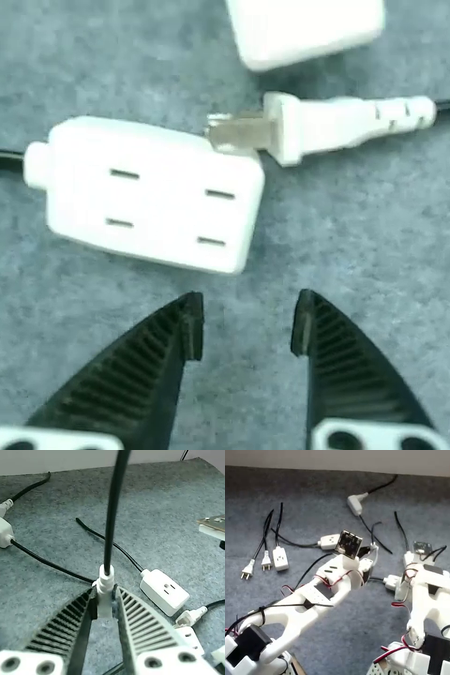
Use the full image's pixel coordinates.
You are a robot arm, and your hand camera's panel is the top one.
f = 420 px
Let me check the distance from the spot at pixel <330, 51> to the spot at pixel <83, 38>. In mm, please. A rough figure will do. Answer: Close to 60 millimeters.
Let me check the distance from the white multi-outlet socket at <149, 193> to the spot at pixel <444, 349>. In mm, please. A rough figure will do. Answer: Close to 107 millimeters.
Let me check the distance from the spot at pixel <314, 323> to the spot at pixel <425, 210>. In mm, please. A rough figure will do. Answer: Close to 46 millimeters.
